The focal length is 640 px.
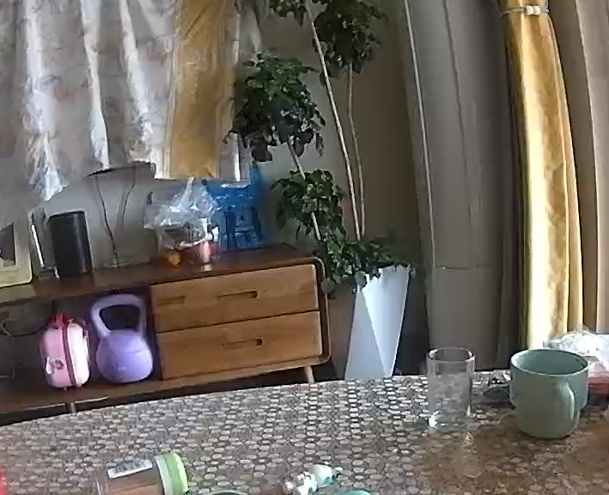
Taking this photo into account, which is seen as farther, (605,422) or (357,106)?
(357,106)

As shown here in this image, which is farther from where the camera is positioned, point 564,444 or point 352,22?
point 352,22

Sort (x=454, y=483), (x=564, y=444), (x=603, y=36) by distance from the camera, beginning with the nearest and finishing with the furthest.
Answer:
(x=454, y=483) → (x=564, y=444) → (x=603, y=36)

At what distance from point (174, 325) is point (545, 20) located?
145.0 cm

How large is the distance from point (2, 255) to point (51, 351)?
1.449 ft

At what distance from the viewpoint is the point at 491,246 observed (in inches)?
77.02

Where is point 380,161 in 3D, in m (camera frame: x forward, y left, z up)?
(2.146, -0.257, 0.290)

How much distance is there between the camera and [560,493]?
511 mm

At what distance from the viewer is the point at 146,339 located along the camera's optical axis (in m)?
1.875

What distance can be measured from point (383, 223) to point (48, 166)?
1.105 metres

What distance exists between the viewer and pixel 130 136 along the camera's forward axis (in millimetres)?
1929

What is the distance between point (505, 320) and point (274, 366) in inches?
29.18

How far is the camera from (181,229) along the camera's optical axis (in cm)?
194.6

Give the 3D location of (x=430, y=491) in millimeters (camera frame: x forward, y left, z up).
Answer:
(540, -119, -213)

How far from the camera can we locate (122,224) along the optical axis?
214.0cm

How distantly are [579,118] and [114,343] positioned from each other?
5.110 ft

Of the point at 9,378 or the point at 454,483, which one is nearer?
the point at 454,483

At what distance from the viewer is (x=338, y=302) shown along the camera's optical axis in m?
1.983

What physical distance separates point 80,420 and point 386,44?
5.666 feet

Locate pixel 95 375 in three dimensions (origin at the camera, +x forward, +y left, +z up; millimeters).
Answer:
(1877, 642, -389)

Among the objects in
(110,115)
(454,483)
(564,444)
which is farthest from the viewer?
(110,115)

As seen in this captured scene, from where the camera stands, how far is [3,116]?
189.8 cm

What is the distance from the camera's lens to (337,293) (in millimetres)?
1976
